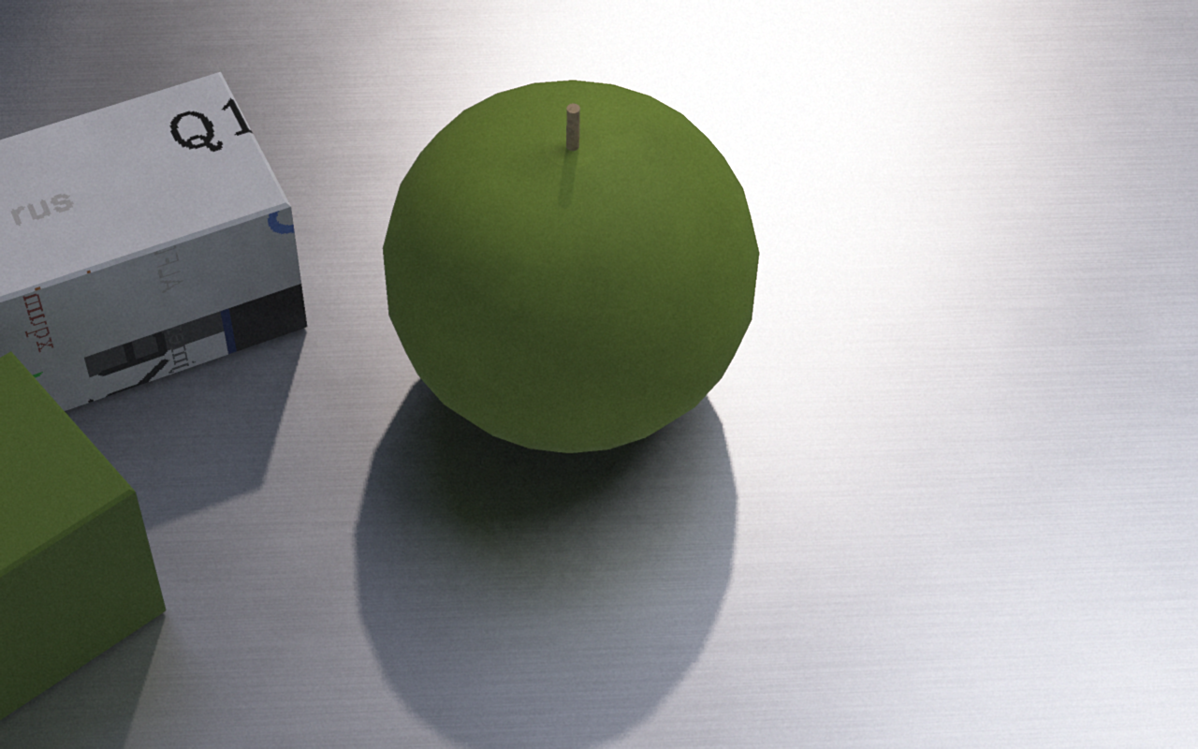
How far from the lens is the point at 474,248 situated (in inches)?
16.42

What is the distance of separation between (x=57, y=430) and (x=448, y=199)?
8.5cm

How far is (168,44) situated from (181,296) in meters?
0.103

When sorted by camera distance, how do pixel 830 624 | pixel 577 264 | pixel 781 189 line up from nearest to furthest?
pixel 577 264 < pixel 830 624 < pixel 781 189

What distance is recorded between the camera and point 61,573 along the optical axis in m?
0.406

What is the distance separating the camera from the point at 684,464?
0.463 metres

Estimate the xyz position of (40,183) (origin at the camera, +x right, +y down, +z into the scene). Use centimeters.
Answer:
(-11.4, -3.9, 45.3)

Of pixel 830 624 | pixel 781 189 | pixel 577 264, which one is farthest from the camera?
pixel 781 189

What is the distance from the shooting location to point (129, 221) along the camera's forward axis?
447 millimetres

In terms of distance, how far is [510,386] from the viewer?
423mm

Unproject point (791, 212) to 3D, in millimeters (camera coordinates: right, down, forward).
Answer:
(44, -37, 507)

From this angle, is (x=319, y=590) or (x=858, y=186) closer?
(x=319, y=590)

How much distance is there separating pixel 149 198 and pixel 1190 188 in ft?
0.775

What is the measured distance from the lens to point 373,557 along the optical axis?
17.63 inches

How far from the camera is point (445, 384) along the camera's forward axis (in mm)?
434

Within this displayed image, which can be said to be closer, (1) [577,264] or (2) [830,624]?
(1) [577,264]

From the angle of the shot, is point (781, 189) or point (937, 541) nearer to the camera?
point (937, 541)

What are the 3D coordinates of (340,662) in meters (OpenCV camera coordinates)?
(-0.050, 0.056, 0.433)

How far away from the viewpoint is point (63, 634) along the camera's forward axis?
41.9 cm

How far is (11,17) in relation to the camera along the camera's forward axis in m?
0.541

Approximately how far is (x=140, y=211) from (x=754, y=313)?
0.440ft

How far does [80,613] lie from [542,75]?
18.3 cm

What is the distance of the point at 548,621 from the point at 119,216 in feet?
0.389
